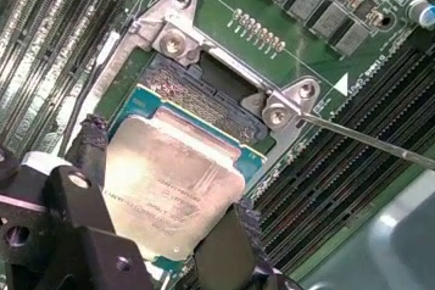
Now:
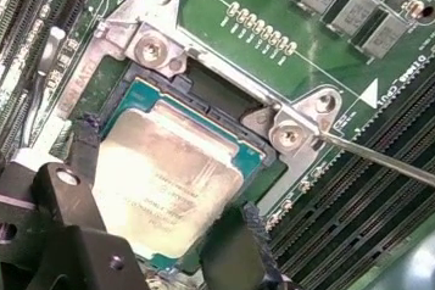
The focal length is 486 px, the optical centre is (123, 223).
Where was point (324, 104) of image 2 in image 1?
[306, 91]
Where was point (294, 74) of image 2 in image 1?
[283, 67]
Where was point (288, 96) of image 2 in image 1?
[278, 84]
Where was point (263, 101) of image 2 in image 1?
[258, 87]
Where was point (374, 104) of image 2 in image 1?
[345, 92]
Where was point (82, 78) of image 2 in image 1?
[116, 64]
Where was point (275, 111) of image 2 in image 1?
[267, 95]
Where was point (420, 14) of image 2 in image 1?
[380, 22]
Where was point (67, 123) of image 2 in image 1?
[99, 103]
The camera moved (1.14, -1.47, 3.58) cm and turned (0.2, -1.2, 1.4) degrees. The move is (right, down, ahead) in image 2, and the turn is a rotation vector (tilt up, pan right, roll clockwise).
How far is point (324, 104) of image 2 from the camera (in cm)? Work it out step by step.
Same point in image 1: (306, 91)
Lens distortion: small
With the camera's turn undone = (306, 91) rotated by (-0.2, 1.2, -1.4) degrees = (314, 87)
Disparity in y = 87 - 104 = -17 px
Pixels from centre = 87 - 223 = -136 px
Depth = (focal length * move down - pixels from centre * move ahead) / disparity = (486 * (-1.47) - (-136) * 3.58) / (-17) = (-714.42 - (-486.88)) / (-17) = -227.54 / (-17) = 13.4 cm
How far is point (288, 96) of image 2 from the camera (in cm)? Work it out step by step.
Same point in image 1: (278, 84)
Lens distortion: small
With the camera's turn undone = (278, 84) rotated by (-0.2, 1.2, -1.4) degrees = (286, 81)
Disparity in y = 81 - 96 = -15 px
Pixels from centre = 81 - 223 = -142 px
Depth = (focal length * move down - pixels from centre * move ahead) / disparity = (486 * (-1.47) - (-142) * 3.58) / (-15) = (-714.42 - (-508.36)) / (-15) = -206.06 / (-15) = 13.7 cm
